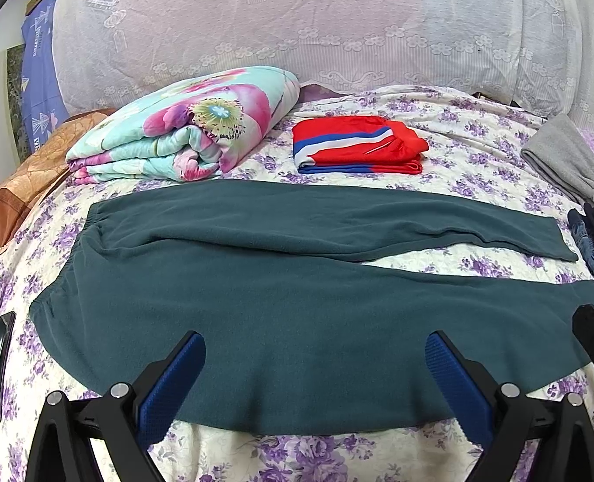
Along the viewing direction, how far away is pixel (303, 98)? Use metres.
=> It's about 0.686m away.
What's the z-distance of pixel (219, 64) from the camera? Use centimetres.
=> It's roughly 63.1cm from the lens.
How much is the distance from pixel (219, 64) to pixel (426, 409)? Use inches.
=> roughly 33.6in
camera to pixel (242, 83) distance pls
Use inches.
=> It's roughly 18.2in from the lens.
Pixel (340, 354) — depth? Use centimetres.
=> Roughly 18.0cm.
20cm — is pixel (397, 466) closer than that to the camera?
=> yes
